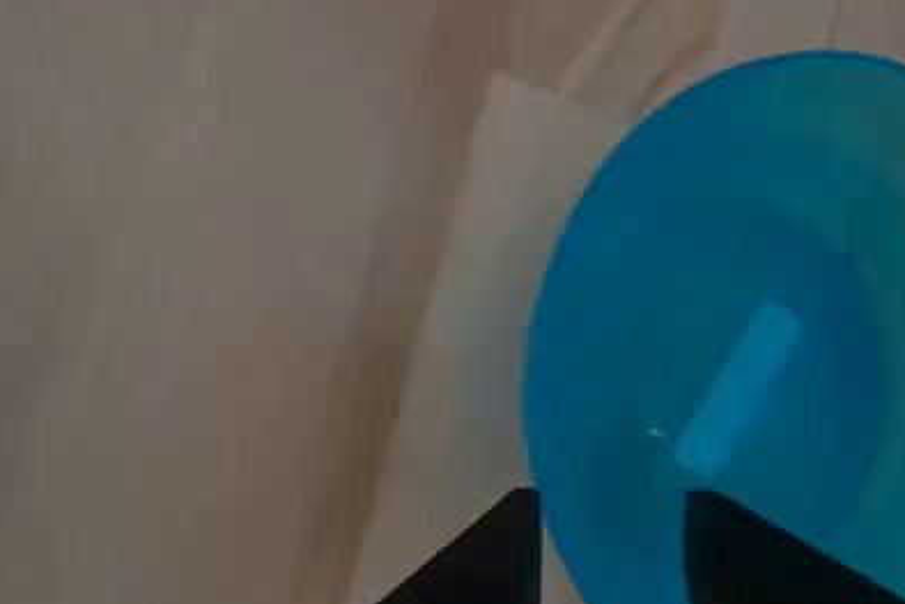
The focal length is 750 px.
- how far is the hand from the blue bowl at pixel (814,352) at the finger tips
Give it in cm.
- Around 9.3 cm.
